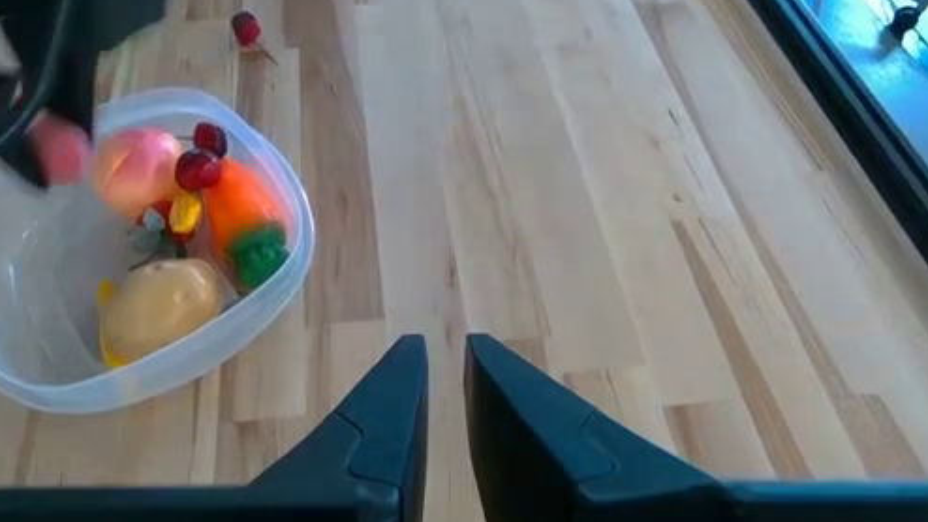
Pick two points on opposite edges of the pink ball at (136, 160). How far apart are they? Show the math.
Physical span ≈ 5.0 cm
Opposite edges: (131, 218), (140, 129)
Span in pixels = √((140 - 131)² + (218 - 129)²) = 89 px
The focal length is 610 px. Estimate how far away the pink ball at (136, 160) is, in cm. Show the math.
Depth = focal length · physical span / span in pixels = 610 · 5.0 / 89 = 34.3 cm
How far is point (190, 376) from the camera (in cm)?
29.2
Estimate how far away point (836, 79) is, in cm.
42.4
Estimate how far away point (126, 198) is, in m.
0.331
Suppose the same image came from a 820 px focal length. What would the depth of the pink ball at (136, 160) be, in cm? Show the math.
Depth = focal length · physical span / span in pixels = 820 · 5.0 / 89 = 46.1 cm
